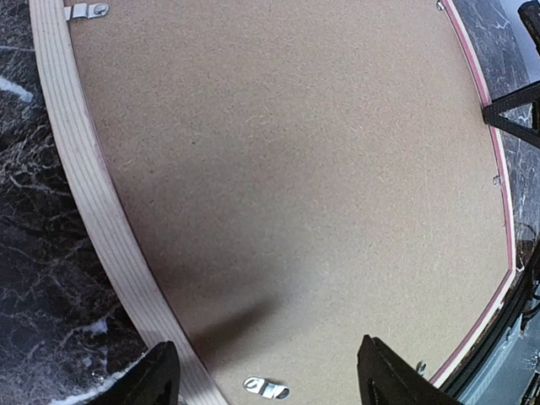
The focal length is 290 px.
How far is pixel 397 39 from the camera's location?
0.549 feet

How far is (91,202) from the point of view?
95 millimetres

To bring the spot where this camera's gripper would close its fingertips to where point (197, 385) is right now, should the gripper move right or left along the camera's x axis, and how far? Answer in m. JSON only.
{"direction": "left", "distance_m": 0.031}

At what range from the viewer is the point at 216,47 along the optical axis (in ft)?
0.390

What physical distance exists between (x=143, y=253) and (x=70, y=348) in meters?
0.057

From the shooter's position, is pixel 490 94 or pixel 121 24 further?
pixel 490 94

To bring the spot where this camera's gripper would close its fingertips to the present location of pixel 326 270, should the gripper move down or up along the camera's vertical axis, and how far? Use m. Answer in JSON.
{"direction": "up", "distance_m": 0.021}

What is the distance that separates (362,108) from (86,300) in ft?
0.549

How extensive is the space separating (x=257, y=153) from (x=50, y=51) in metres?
0.104

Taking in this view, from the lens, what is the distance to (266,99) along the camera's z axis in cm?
12.8

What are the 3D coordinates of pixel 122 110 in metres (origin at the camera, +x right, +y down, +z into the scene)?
(-0.056, -0.037, 0.103)

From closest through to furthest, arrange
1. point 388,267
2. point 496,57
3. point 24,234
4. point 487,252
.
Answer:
point 24,234
point 388,267
point 487,252
point 496,57

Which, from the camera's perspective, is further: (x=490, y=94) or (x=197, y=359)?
(x=490, y=94)

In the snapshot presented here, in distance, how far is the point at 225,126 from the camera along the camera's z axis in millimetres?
121

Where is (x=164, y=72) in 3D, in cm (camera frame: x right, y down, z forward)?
(-4.2, -5.5, 11.0)

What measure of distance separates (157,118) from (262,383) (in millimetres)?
132

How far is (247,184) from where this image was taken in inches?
4.89

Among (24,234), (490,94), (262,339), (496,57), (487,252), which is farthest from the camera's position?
(496,57)

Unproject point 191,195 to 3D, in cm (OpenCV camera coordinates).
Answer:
(-2.9, -0.3, 11.5)

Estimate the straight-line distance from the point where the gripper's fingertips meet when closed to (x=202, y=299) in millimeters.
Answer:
38

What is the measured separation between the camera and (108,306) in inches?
4.10

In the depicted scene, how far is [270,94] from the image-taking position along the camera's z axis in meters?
0.129

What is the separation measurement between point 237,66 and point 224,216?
0.225ft

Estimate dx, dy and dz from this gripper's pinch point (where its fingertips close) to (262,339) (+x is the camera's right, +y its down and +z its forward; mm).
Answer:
(-2, 10, 33)

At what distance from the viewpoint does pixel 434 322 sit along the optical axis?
18.0 cm

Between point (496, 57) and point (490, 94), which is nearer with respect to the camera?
point (490, 94)

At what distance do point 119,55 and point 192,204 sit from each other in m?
0.073
